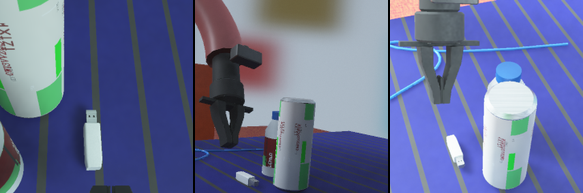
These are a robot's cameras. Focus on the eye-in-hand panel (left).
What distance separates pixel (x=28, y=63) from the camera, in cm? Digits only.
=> 13.0
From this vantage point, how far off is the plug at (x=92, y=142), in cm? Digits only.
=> 17.5
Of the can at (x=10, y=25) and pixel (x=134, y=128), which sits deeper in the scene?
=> pixel (x=134, y=128)
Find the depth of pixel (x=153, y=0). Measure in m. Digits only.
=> 0.279
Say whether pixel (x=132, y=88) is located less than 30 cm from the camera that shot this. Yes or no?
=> yes
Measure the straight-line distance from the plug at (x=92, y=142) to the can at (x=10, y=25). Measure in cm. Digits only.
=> 9.9
